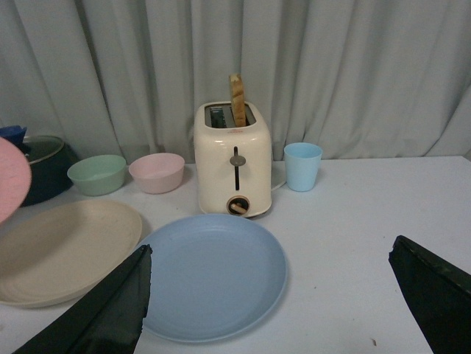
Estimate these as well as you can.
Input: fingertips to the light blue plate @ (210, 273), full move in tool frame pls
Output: Left 4.6 centimeters, down 26.1 centimeters, forward 22.6 centimeters
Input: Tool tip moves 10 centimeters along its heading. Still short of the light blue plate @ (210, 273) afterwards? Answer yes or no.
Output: Yes
